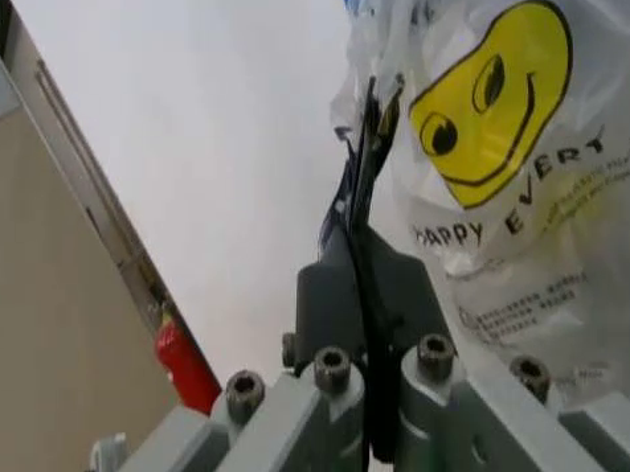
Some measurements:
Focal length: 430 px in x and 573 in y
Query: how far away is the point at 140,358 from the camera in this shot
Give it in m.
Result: 2.03 m
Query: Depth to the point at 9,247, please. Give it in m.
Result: 1.78 m
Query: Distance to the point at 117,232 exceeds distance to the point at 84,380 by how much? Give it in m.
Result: 1.57 m
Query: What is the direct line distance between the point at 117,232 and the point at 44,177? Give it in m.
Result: 1.53 m
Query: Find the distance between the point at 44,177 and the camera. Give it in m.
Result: 1.93 m
